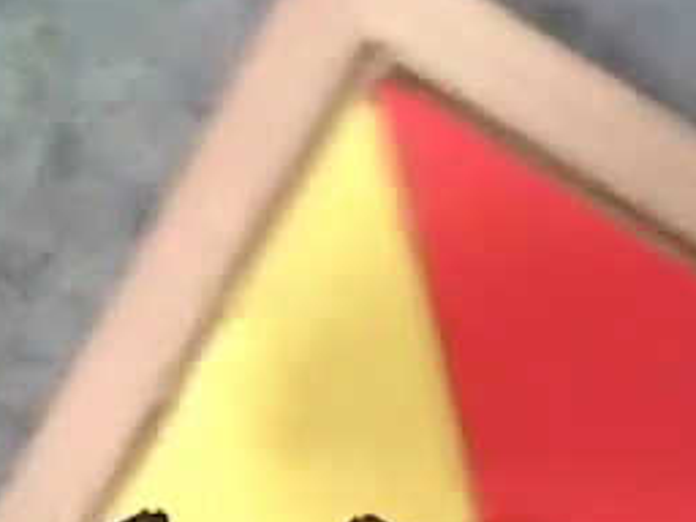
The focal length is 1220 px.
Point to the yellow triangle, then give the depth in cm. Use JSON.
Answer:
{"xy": [300, 417], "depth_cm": 15.0}

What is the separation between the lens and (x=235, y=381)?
0.490 feet

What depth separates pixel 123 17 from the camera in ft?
0.488

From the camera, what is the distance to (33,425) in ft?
0.505

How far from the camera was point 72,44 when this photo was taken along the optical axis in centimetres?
14.9

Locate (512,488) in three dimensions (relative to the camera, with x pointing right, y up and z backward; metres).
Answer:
(0.020, -0.028, -0.148)

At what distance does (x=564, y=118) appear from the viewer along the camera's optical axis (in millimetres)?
147

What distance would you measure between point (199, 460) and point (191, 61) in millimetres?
49

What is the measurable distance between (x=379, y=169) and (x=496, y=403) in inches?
1.23

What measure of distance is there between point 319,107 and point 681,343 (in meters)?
0.050

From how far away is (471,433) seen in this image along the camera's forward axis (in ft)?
0.486

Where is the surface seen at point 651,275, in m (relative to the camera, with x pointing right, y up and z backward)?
(0.035, -0.002, -0.145)

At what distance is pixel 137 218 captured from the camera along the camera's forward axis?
15.1cm

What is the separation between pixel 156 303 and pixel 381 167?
0.032 m

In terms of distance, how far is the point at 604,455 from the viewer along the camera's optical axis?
0.147m

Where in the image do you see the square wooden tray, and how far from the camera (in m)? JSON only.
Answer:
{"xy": [194, 292], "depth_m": 0.151}

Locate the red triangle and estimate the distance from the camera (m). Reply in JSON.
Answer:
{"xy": [653, 417], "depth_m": 0.147}
